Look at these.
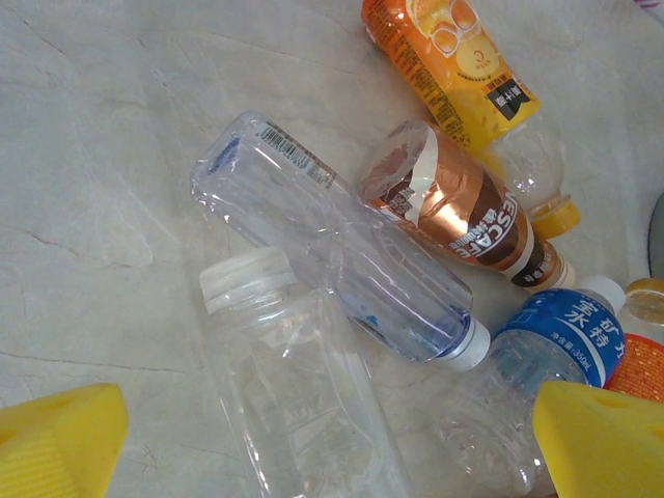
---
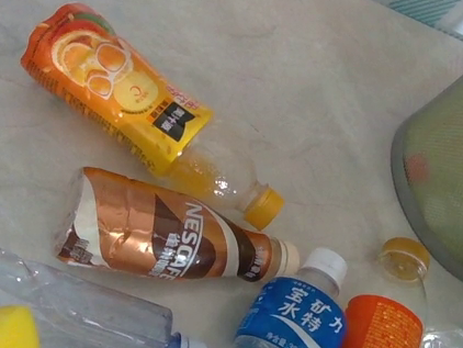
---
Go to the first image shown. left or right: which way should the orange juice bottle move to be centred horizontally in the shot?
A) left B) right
A
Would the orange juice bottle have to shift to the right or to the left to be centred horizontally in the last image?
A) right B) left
A
